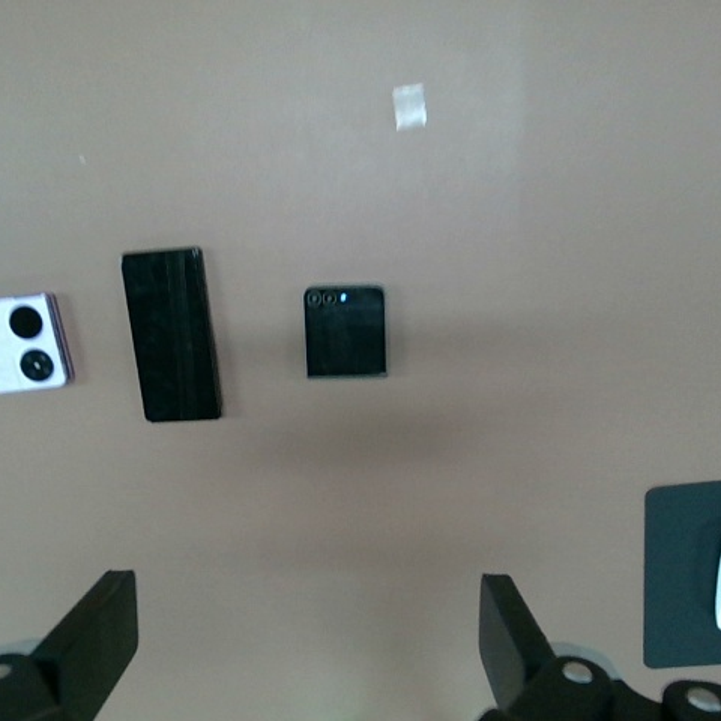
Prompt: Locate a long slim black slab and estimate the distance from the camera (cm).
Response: (170, 335), 52 centimeters

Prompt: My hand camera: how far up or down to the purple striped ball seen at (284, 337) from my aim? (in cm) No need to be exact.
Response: not in this picture

